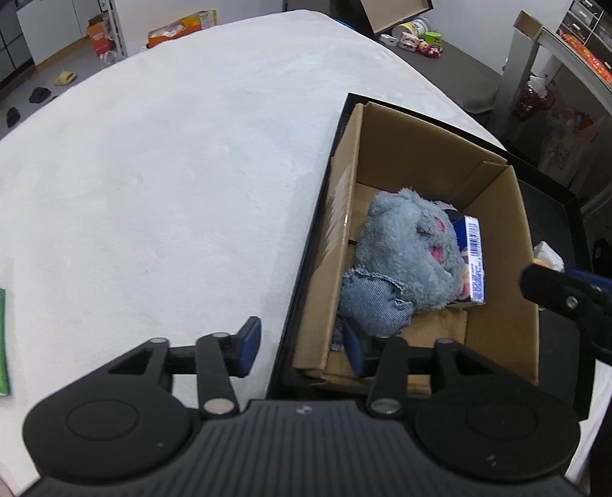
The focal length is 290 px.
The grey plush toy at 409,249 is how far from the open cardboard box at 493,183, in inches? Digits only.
5.1
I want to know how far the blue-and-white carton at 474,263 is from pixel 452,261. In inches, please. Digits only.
1.0
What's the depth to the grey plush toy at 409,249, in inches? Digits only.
6.8
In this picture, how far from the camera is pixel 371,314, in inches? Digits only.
6.9
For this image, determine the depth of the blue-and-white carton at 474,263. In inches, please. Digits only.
7.5
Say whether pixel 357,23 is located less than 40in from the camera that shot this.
yes
